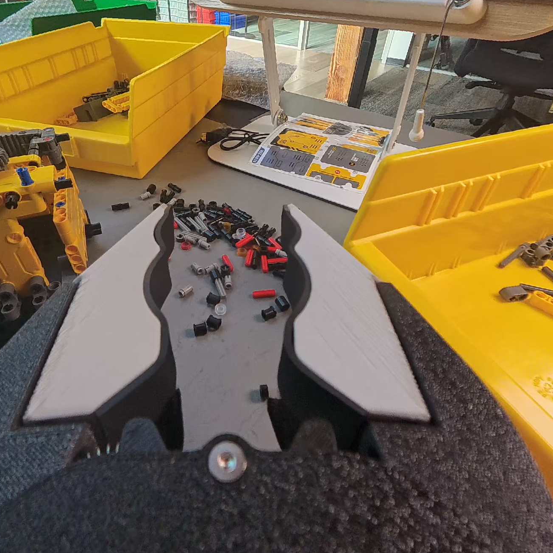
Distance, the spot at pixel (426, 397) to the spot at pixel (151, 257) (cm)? 7.5
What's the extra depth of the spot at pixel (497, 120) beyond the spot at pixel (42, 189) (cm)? 181.2
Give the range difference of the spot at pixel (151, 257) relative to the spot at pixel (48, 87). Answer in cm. -29.4
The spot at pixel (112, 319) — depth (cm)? 7.8
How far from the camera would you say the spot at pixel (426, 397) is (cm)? 7.2
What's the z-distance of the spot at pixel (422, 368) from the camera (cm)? 7.7
